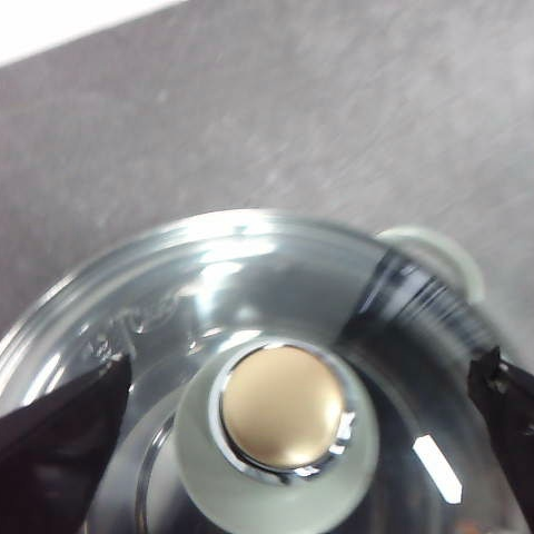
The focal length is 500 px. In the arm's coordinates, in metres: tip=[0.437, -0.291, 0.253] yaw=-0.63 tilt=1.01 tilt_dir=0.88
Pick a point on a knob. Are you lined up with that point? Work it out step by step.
Knob: pixel (280, 409)
Going straight down, the gripper lands at: (293, 417)
Error right in the picture ≈ -0.004 m
Error up in the picture ≈ 0.002 m
Picture right, in the arm's axes = (cos(yaw), sin(yaw)) = (cos(-0.63), sin(-0.63)) = (0.808, -0.589)
Picture up, in the arm's axes = (-sin(yaw), cos(yaw)) = (0.589, 0.808)
Move = error right × picture right + error up × picture up = -0.004 × (0.808, -0.589) + 0.002 × (0.589, 0.808) = (-0.002, 0.004) m
Goal = tip + move = (0.437, -0.291) + (-0.002, 0.004) = (0.435, -0.287) m
Length of the move = √((-0.002)² + 0.004²) = 0.004 m
Lined up (within 0.02 m)? 0.004 < 0.02, so yes
